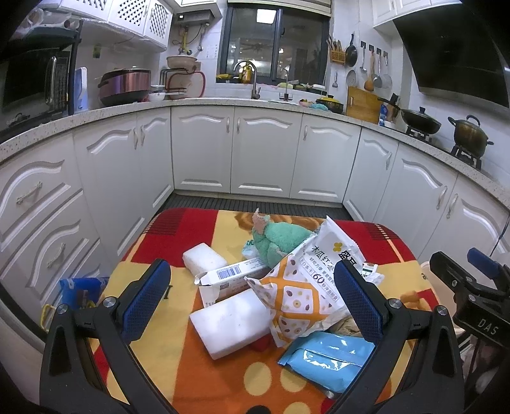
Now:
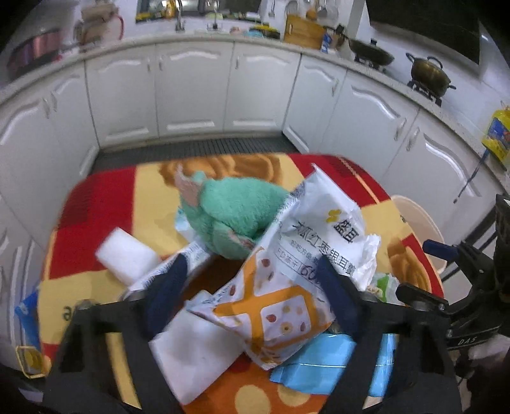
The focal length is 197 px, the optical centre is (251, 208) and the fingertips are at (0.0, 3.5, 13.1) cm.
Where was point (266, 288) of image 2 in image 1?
[291, 277]
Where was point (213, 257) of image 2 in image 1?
[264, 269]
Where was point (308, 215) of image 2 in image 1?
[321, 243]
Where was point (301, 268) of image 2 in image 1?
[314, 274]
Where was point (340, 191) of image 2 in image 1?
[343, 233]
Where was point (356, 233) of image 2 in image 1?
[354, 261]
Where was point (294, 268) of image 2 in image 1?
[309, 273]
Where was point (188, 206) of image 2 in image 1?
[258, 234]
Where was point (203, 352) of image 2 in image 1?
[241, 320]
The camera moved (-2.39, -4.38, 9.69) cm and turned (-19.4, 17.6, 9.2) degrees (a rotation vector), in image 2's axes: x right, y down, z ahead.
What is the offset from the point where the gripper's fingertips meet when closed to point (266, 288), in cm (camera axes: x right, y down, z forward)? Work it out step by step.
Match in image 1: (291, 277)
Lens distortion: small
Without the rotation = (291, 277) rotated by (19.4, -17.6, -9.2) degrees = (234, 205)
Shift in y = 205 - 288 = -83 px
Pixels from centre = 205 - 208 = -3 px
Depth = (focal length × move down - pixels from centre × move ahead) / shift = (197 × (-4.38) - (-3) × 9.69) / (-83) = (-862.86 - (-29.07)) / (-83) = -833.79 / (-83) = 10.0 cm
Right of the camera ≈ 0.8 cm
Down from the camera ≈ 4.3 cm
Offset = (right, down, depth) - fingertips = (0.8, 4.3, 10.0) - (0.0, 3.5, 13.1) = (0.8, 0.8, -3.1) cm
Between the fingers? maybe
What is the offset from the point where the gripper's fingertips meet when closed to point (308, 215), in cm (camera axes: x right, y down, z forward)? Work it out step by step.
Match in image 1: (321, 243)
Lens distortion: too large to triangulate
Depth ≈ 11.3 cm
Right of the camera = (x - centre x) × depth / focal length = (308 - 251) × 11.3 / 197 = 3.3 cm
Down from the camera = (y - centre y) × depth / focal length = (215 - 208) × 11.3 / 197 = 0.4 cm
Offset = (right, down, depth) - fingertips = (3.3, 0.4, 11.3) - (0.0, 3.5, 13.1) = (3.3, -3.1, -1.8) cm
Between the fingers? no
